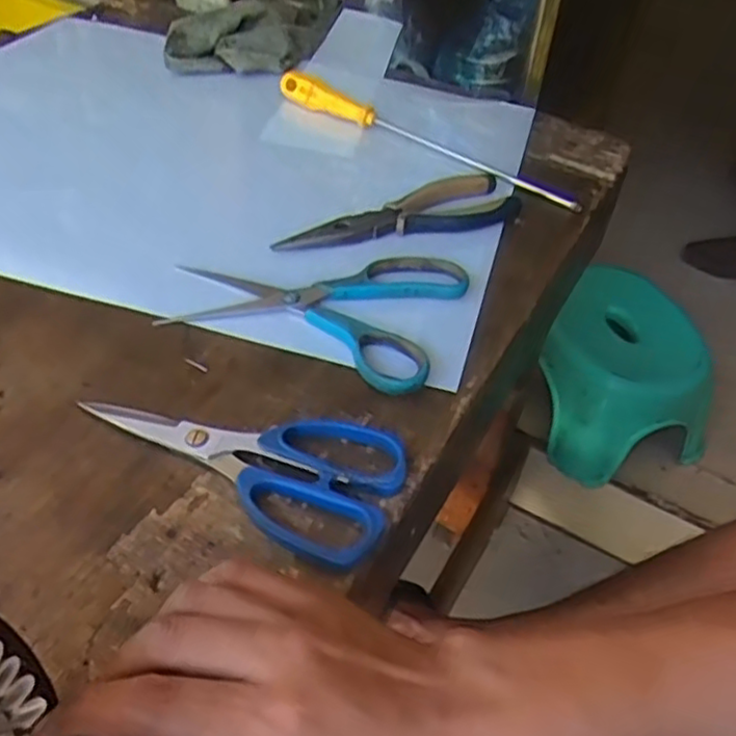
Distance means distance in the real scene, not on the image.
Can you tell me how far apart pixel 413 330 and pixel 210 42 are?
1.465 feet

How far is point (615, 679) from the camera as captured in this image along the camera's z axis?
0.994 ft

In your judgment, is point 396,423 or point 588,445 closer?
point 396,423

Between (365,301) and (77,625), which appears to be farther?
(365,301)

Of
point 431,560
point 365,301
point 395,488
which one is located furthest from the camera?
point 431,560

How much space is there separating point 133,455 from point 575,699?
0.244 metres

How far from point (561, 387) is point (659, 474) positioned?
0.684 feet

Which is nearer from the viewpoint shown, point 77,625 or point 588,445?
point 77,625

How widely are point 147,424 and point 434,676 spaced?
19.9cm

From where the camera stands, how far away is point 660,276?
137.6 centimetres

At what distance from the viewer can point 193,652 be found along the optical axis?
25.0 cm

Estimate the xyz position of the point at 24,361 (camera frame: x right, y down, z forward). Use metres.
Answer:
(-0.204, -0.004, 0.420)

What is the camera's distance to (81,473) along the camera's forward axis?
36.7cm

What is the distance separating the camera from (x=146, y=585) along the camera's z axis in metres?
0.325

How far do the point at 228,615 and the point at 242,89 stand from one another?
1.881ft

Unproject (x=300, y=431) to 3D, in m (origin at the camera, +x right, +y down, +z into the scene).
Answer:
(-0.036, 0.035, 0.383)

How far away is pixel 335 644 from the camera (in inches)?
10.58

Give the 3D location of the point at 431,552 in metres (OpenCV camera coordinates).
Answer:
(0.101, 0.291, 1.115)

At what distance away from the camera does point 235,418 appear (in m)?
0.406

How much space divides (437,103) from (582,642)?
1.938 ft

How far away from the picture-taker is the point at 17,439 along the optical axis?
1.241ft

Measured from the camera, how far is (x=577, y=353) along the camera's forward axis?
936mm

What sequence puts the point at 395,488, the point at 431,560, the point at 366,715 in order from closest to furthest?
the point at 366,715 → the point at 395,488 → the point at 431,560
